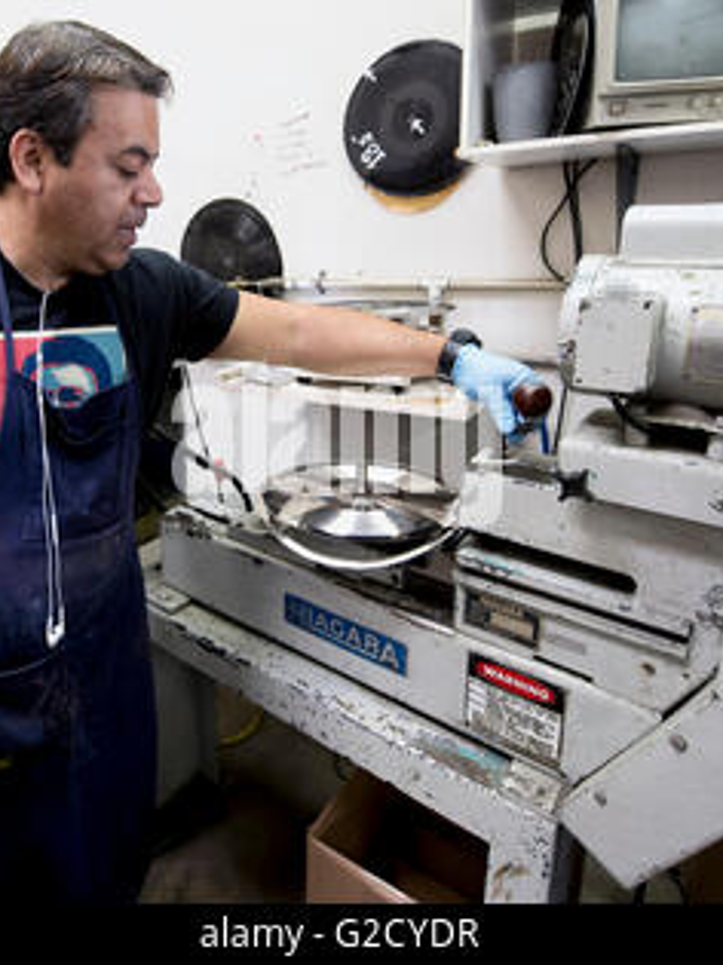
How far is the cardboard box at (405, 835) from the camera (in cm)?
139.6
